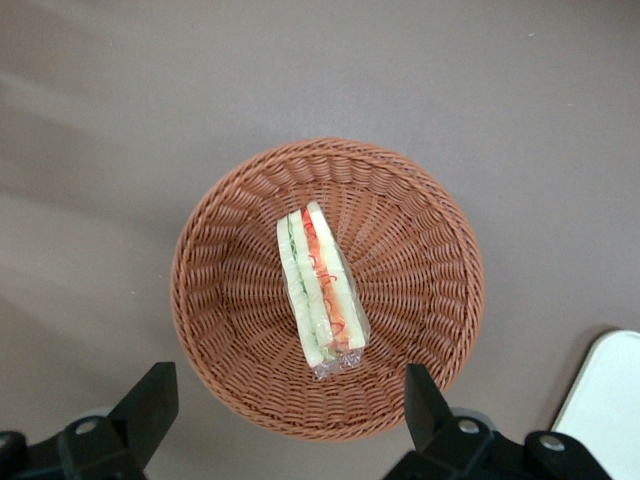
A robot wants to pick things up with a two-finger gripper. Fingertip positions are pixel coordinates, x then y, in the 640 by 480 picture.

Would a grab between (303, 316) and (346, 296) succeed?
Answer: No

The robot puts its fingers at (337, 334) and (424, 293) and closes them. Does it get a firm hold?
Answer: No

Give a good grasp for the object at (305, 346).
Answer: [[279, 324], [372, 287]]

